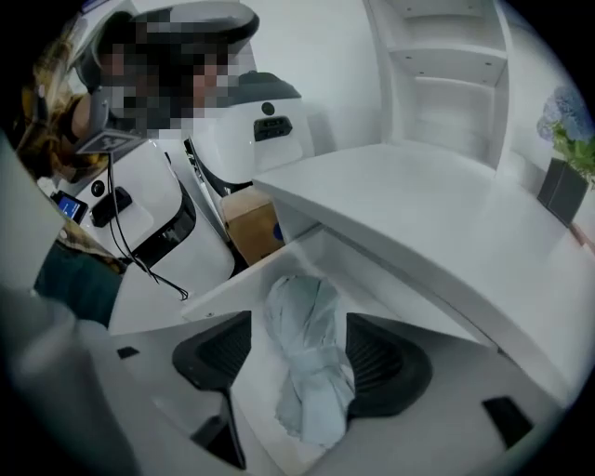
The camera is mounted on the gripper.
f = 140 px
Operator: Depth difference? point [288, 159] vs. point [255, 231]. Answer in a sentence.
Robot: Depth difference is 230 millimetres.
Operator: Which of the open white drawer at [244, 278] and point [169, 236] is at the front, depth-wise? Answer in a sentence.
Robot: I'd say the open white drawer at [244, 278].
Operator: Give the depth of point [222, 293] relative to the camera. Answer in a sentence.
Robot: It's roughly 197 millimetres from the lens.
